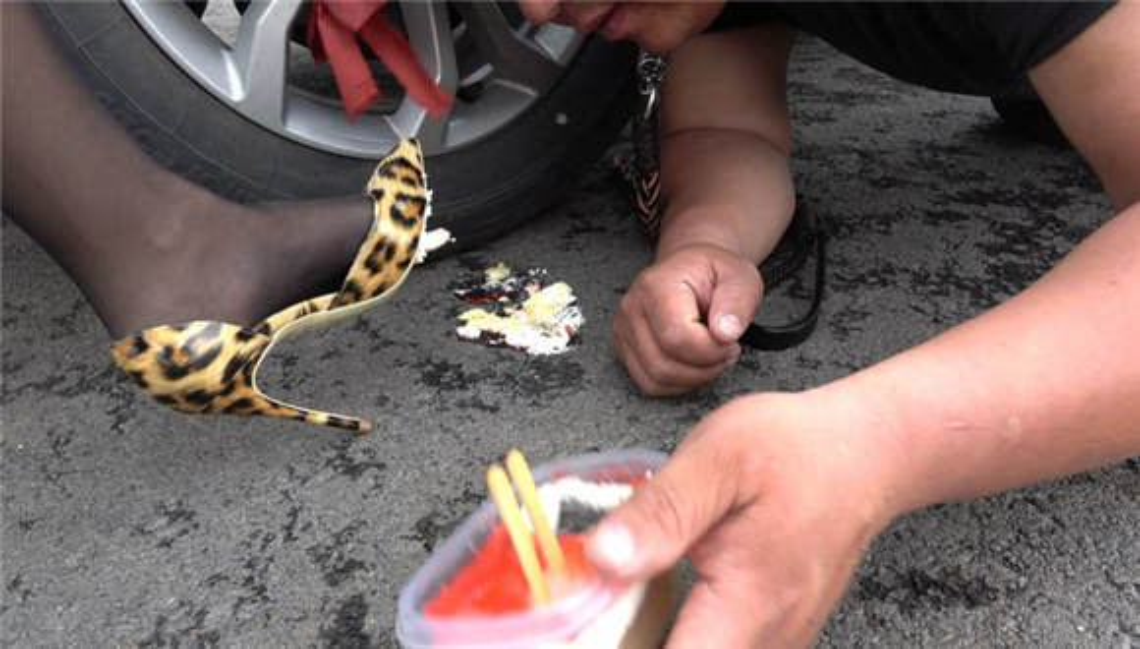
Determine whether the leopard print high heel at <240, 349> is positioned at a distance of less than 31 centimeters from the camera. (Y/N)
Answer: N
how far away is point <1005, 413> from the camera in this shot
Give it in cm. Number only.
Answer: 59.2
Looking at this photo, what's the depth of point <512, 360> in cm? Number only.
Answer: 87.7
Find the depth of point <1113, 16>. Give it in cm. Number only.
Answer: 66.6
How far into the scene is point <975, 254>, counting from the camera in cm? Number only.
Answer: 98.1
